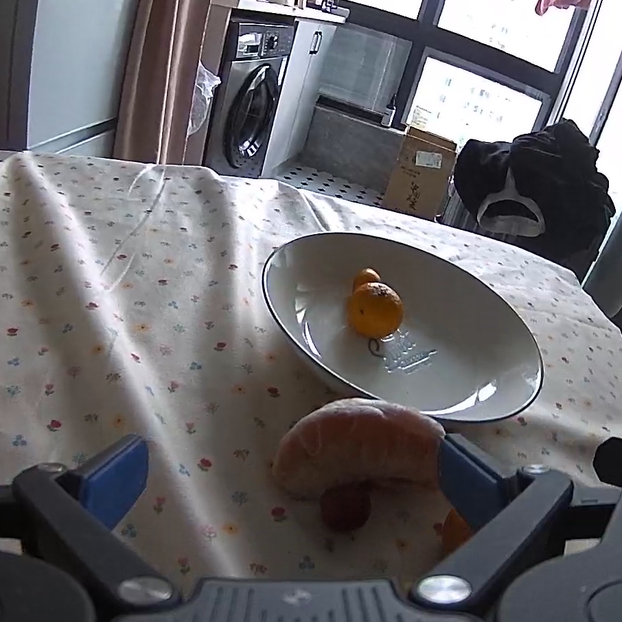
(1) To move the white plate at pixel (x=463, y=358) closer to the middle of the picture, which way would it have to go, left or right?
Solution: Left.
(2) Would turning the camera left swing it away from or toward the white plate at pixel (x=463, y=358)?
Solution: Away from.
